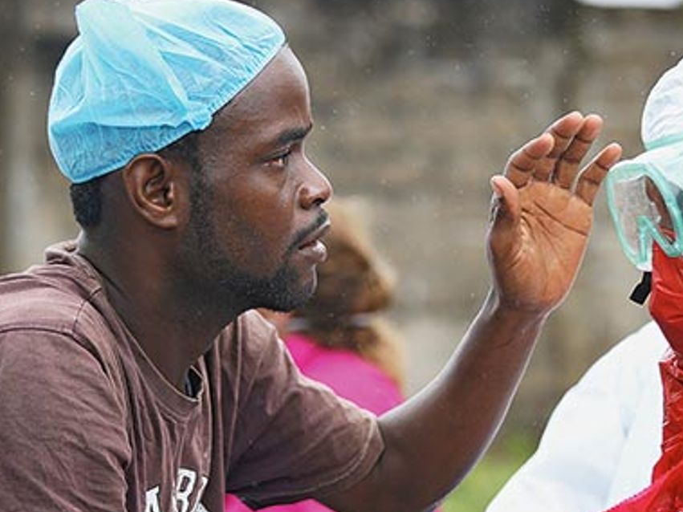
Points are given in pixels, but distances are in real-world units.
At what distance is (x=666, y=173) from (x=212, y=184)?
740mm

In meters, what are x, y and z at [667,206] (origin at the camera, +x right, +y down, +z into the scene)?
(0.54, -0.08, 3.01)

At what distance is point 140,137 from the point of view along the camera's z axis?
2848 mm

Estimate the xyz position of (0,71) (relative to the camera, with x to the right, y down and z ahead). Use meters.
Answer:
(-1.53, -0.83, 8.28)

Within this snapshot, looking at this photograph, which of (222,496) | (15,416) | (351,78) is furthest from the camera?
(351,78)

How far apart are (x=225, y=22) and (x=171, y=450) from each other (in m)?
0.68

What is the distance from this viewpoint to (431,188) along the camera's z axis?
8.75 metres

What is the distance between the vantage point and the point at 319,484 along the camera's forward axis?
333cm

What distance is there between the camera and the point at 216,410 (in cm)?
315

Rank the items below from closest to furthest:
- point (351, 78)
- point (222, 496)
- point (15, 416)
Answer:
point (15, 416), point (222, 496), point (351, 78)

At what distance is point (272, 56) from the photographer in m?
2.93

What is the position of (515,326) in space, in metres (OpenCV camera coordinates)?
(0.31, 0.13, 3.29)

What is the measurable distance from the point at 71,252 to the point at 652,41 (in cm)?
638

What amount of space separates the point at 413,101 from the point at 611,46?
40.4 inches

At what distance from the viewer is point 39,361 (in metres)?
2.58

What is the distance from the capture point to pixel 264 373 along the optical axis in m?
3.29

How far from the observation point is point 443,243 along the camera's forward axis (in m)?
8.79

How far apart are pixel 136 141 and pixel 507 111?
19.8ft

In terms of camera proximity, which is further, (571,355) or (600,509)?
(571,355)

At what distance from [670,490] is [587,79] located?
19.9 feet

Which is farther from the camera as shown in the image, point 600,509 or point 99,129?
point 600,509

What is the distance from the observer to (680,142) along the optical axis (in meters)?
2.98
